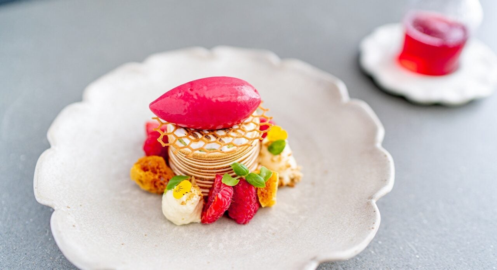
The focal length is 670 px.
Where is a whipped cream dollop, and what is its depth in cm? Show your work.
Position in the image: (280, 163)
Edge pixels: (262, 145), (298, 181)
Size in the image = √((298 − 262)² + (181 − 145)²) = 51 px
Actual size ≈ 3.2 cm
Distance = focal length × actual size ÷ size in the image = 670 × 3.2 ÷ 51 = 42.0 cm
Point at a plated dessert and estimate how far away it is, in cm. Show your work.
Position in the image: (214, 153)
Edge pixels: (145, 141), (298, 169)
Size in the image = √((298 − 145)² + (169 − 141)²) = 156 px
Actual size ≈ 9.1 cm
Distance = focal length × actual size ÷ size in the image = 670 × 9.1 ÷ 156 = 39.1 cm
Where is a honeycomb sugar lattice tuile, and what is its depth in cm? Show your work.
Position in the image: (214, 136)
Edge pixels: (159, 141), (270, 128)
Size in the image = √((270 − 159)² + (141 − 128)²) = 112 px
Actual size ≈ 6.5 cm
Distance = focal length × actual size ÷ size in the image = 670 × 6.5 ÷ 112 = 38.9 cm
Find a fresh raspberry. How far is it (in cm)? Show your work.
Position in the image: (217, 200)
Edge pixels: (207, 223), (222, 176)
Size in the image = √((222 − 207)² + (223 − 176)²) = 49 px
Actual size ≈ 2.8 cm
Distance = focal length × actual size ÷ size in the image = 670 × 2.8 ÷ 49 = 38.3 cm
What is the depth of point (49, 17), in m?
0.590
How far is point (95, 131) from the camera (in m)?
0.438
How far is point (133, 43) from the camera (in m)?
0.566
